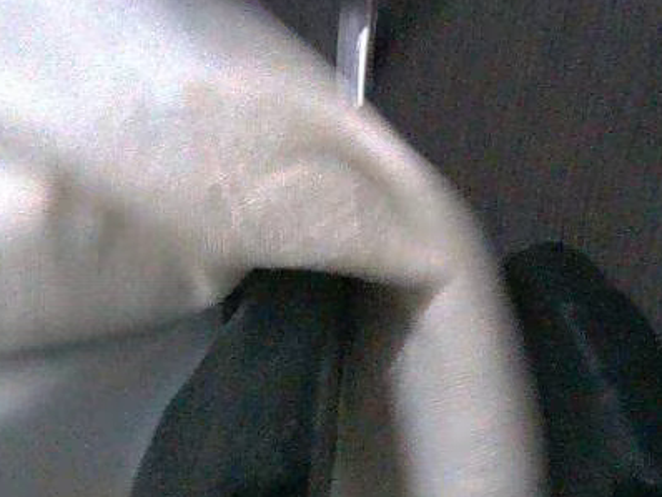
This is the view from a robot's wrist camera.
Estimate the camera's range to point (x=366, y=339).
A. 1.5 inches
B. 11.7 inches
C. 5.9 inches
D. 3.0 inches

D

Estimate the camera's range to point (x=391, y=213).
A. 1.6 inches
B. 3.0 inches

B

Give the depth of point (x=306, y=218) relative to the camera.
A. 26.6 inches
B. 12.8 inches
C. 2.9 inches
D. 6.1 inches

C

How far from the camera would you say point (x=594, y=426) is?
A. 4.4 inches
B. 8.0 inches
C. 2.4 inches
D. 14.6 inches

C

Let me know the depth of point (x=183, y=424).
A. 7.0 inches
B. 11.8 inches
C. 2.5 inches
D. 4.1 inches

C

